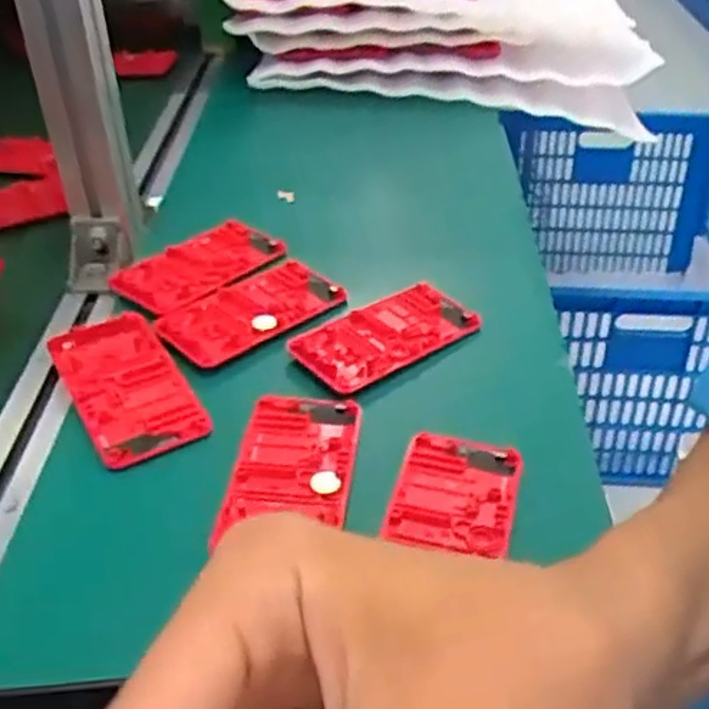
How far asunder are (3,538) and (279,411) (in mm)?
155

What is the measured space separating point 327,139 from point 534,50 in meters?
0.237

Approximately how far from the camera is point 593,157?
5.764 ft

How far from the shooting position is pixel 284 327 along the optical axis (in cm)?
55.0

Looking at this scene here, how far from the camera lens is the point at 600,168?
176.5 centimetres

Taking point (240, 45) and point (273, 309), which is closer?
point (273, 309)

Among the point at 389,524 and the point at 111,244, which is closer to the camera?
the point at 389,524

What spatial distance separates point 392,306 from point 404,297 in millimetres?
12

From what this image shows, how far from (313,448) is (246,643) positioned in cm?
29.4

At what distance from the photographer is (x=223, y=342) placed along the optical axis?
1.741 ft

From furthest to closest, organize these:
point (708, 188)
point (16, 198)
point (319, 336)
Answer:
point (708, 188), point (16, 198), point (319, 336)

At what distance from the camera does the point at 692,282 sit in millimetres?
1715

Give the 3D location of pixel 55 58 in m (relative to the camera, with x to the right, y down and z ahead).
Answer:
(-0.184, -0.182, 0.518)

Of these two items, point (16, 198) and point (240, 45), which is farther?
point (240, 45)

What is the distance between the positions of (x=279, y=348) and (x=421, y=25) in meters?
0.480

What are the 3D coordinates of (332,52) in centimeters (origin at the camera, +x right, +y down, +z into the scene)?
(-2.3, -31.0, 85.5)

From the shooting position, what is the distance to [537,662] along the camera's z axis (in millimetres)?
171

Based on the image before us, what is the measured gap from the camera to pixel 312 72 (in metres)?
0.852

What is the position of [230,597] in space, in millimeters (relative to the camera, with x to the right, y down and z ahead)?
(-25, 49, 170)

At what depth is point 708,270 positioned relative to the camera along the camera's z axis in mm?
1660

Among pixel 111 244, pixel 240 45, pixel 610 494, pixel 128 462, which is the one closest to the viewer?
pixel 128 462

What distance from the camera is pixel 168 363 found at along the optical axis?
0.510m

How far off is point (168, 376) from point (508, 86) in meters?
0.569
